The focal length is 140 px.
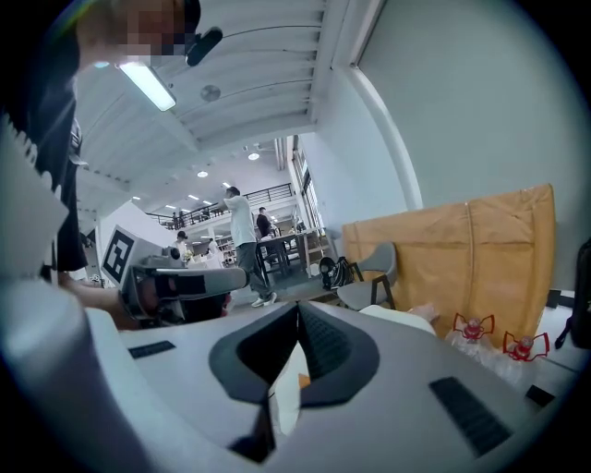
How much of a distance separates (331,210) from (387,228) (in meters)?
1.46

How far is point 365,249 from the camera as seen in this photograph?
4.967ft

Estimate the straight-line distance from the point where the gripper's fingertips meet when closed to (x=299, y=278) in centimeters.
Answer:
235.5

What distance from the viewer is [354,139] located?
1248mm

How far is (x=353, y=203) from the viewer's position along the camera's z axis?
1.67 m

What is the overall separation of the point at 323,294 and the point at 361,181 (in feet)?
4.71

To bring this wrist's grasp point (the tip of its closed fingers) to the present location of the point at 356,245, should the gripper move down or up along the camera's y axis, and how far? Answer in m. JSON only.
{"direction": "down", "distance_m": 0.124}

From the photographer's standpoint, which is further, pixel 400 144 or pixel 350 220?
pixel 350 220

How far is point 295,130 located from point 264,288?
2.48 meters

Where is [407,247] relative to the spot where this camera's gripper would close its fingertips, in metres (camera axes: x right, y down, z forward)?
(0.838, 0.066, 0.775)

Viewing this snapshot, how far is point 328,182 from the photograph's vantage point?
231.7cm

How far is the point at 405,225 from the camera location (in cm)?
86.8

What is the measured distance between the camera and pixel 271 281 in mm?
2517

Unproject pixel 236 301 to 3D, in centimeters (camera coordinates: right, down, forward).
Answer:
(-98.4, 115.1, 203.2)

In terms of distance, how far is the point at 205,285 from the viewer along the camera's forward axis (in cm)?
12.8

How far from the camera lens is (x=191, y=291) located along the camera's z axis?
12.1cm

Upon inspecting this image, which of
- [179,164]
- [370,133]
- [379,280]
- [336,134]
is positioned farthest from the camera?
[179,164]

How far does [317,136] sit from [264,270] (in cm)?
262.4

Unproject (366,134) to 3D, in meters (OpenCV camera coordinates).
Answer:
(0.628, -0.881, 1.038)

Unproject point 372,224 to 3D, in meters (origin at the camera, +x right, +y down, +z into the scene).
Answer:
(0.753, -0.073, 1.286)

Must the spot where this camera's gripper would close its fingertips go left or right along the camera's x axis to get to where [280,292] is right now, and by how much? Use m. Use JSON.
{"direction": "left", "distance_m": 0.251}

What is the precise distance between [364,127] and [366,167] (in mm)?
385

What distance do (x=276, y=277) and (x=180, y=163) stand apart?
2712 millimetres

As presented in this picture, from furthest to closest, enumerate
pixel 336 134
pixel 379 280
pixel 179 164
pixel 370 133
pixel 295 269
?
pixel 295 269
pixel 179 164
pixel 336 134
pixel 370 133
pixel 379 280

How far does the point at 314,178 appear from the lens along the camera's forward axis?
10.158 feet

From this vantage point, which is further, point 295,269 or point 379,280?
point 295,269

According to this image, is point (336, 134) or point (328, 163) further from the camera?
point (328, 163)
